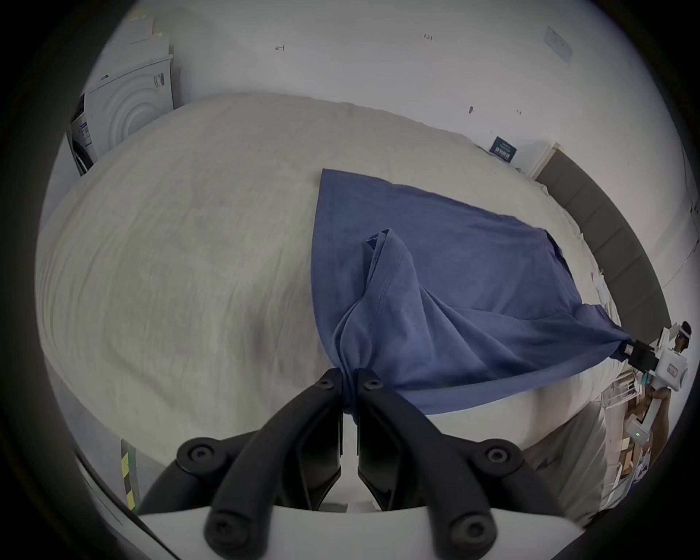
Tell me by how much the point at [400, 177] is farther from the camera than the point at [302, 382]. 0.190 m more distance.
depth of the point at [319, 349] 0.166 m or so.
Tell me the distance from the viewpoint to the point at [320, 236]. Maybe 0.225 m.
